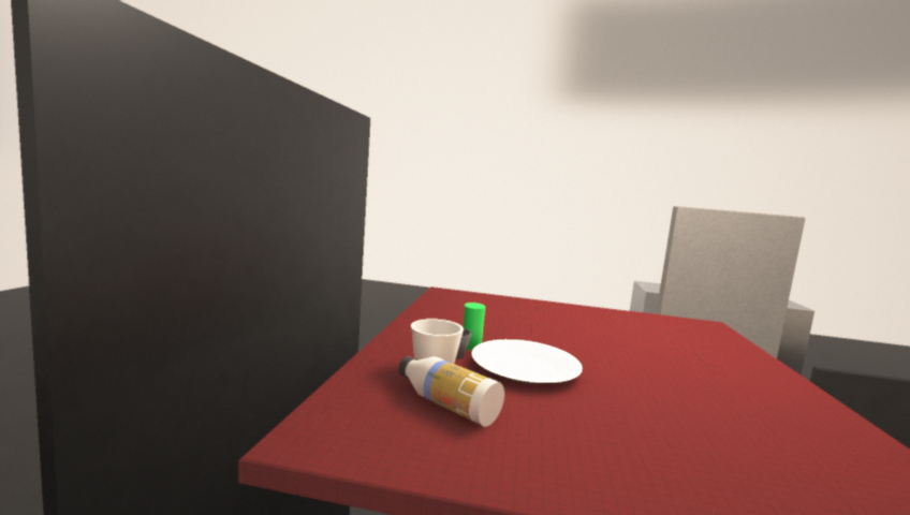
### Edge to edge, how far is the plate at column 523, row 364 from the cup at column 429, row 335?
~4 cm

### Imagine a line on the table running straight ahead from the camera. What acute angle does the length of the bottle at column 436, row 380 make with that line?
~51 deg

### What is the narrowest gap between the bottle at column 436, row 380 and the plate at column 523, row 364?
~8 cm

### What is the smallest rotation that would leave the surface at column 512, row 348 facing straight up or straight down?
~22 deg

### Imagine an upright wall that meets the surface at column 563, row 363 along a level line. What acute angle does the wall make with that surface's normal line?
~22 deg

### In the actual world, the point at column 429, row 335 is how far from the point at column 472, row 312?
~17 cm

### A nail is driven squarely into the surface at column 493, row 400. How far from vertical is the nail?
~90 deg

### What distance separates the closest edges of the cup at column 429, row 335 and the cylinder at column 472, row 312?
~9 cm

